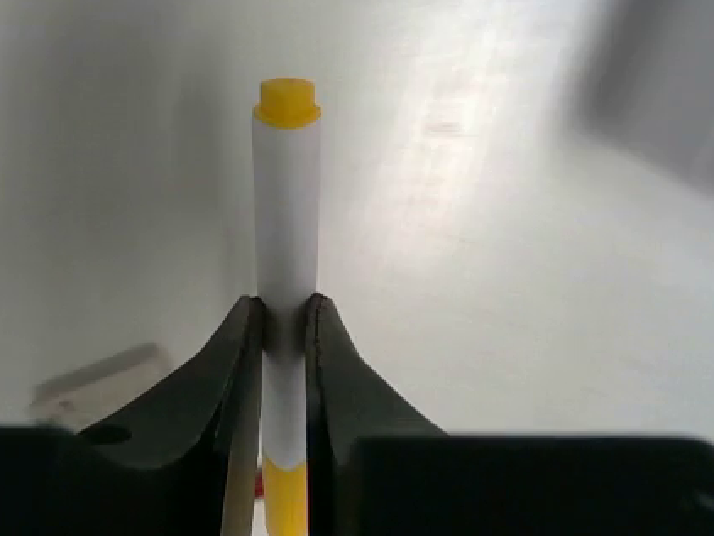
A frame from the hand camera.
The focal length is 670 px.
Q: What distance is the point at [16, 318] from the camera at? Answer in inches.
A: Approximately 9.2 in.
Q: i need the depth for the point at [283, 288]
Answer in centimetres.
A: 13.7 cm.
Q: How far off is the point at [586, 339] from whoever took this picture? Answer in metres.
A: 0.250 m, roughly.
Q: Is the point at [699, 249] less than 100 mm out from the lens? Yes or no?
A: no
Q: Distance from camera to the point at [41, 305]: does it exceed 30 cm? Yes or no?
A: no
